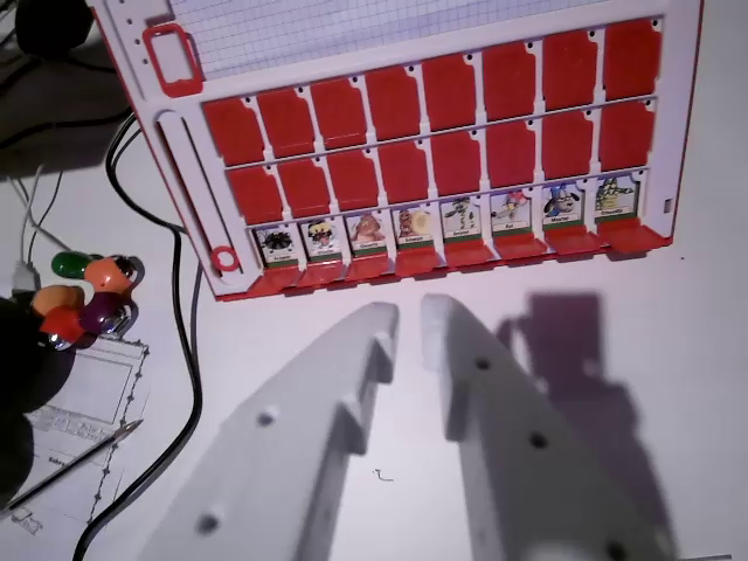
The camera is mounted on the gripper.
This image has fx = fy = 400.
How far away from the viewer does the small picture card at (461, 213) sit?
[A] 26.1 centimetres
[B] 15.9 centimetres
A
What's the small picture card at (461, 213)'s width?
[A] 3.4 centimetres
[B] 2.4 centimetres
B
